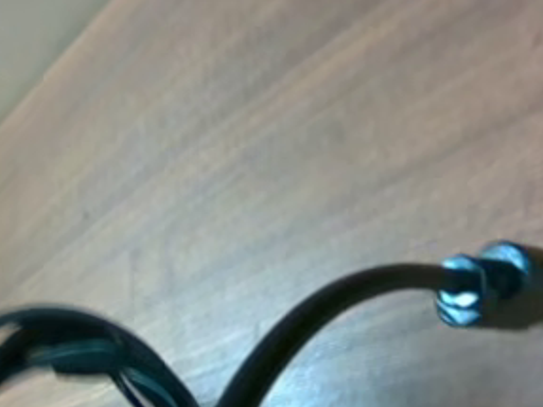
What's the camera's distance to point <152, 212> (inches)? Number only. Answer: 16.0
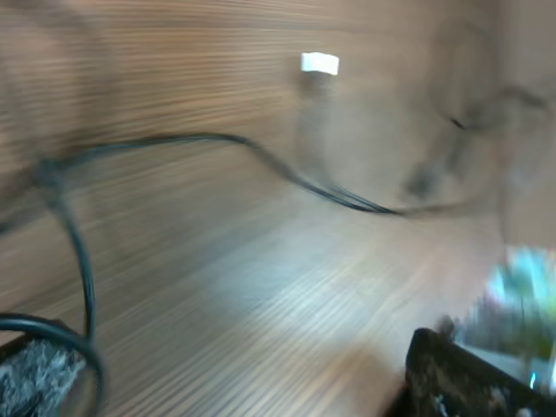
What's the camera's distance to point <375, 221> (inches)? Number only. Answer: 14.5
